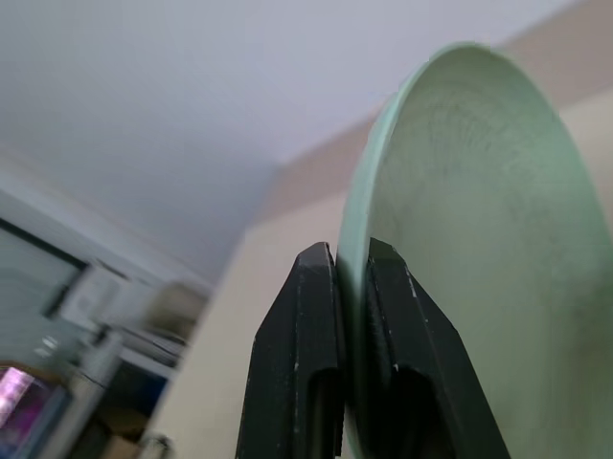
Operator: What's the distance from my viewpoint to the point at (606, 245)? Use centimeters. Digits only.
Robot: 17.8
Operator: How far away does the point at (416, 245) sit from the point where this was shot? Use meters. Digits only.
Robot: 0.128
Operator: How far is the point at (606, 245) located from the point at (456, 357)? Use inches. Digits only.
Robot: 6.6
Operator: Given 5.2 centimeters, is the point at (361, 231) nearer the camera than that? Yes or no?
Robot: No.
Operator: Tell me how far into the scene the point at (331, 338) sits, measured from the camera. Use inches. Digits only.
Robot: 2.4
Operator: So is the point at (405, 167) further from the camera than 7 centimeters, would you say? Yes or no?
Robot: Yes.
